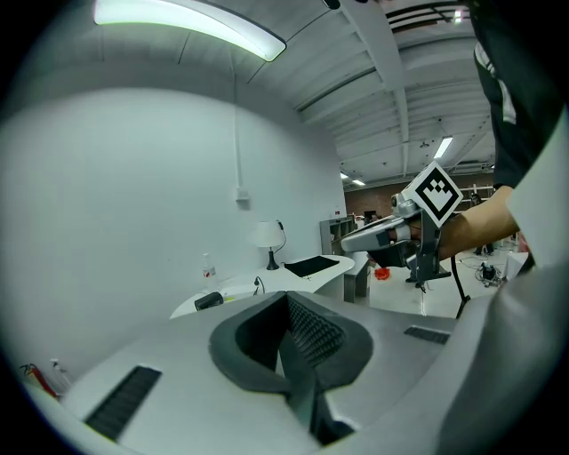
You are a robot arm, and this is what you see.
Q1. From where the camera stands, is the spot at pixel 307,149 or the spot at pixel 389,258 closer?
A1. The spot at pixel 389,258.

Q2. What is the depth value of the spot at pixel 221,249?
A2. ~0.828 meters.

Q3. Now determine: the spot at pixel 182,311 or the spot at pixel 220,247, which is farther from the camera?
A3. The spot at pixel 220,247.

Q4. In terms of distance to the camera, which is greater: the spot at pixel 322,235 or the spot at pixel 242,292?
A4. The spot at pixel 322,235.

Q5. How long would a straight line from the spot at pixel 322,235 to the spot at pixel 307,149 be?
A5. ~1.113 meters.

